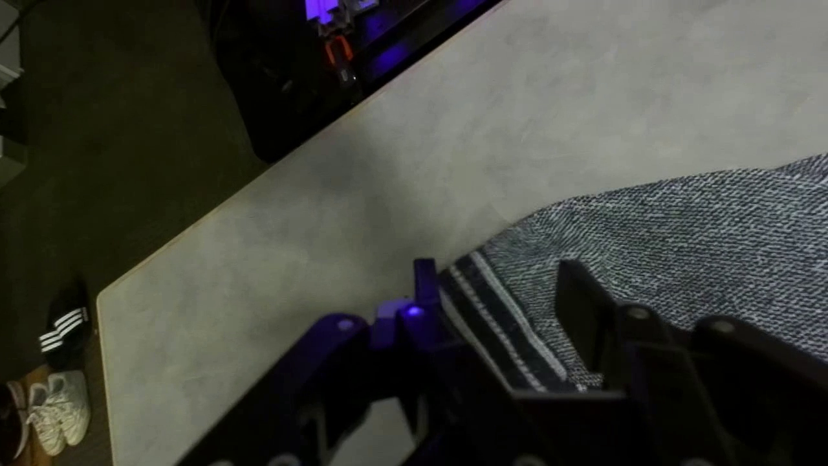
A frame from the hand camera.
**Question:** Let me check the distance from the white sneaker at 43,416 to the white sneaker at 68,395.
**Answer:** Around 0.159 metres.

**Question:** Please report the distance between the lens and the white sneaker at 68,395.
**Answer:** It's 1.697 metres away.

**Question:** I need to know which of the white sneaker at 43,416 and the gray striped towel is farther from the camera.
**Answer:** The farther one is the white sneaker.

